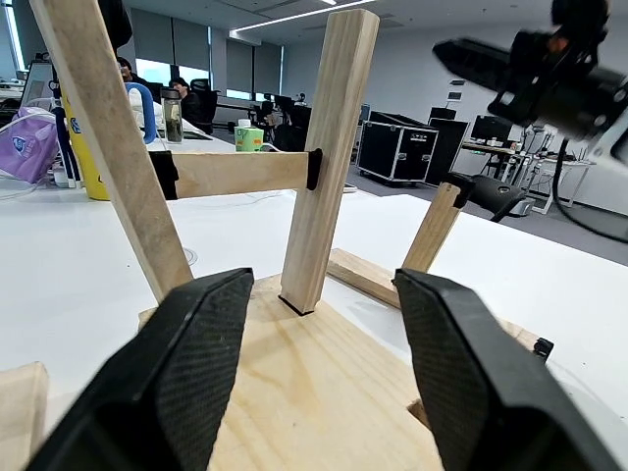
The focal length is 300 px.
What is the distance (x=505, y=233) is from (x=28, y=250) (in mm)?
732

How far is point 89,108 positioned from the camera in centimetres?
12.3

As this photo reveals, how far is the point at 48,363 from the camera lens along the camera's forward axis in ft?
0.65

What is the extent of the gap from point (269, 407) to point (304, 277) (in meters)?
0.10

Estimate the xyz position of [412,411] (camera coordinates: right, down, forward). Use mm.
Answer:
(56, 94, 179)

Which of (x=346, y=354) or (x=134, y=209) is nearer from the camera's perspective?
(x=134, y=209)

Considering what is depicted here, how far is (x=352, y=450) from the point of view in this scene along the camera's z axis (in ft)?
0.49

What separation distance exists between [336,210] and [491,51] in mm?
173

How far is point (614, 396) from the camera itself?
0.771 ft

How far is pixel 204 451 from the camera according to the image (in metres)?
0.07

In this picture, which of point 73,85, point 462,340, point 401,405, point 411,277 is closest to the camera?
point 462,340

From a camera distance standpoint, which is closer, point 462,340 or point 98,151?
point 462,340

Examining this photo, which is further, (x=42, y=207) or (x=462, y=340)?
(x=42, y=207)

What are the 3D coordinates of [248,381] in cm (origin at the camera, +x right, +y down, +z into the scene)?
(-4.3, 7.5, 17.9)

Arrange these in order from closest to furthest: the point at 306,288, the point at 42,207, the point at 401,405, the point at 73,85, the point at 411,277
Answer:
the point at 411,277 → the point at 73,85 → the point at 401,405 → the point at 306,288 → the point at 42,207

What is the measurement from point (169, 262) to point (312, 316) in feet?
0.39

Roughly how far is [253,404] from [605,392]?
28.1cm

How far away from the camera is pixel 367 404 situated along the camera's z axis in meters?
0.17

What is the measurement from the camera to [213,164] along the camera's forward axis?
0.558 ft

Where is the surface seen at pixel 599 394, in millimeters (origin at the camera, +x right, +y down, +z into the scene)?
(225, 112, 237)

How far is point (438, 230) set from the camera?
0.26m

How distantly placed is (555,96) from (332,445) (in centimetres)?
26.9

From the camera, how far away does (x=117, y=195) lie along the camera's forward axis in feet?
0.46
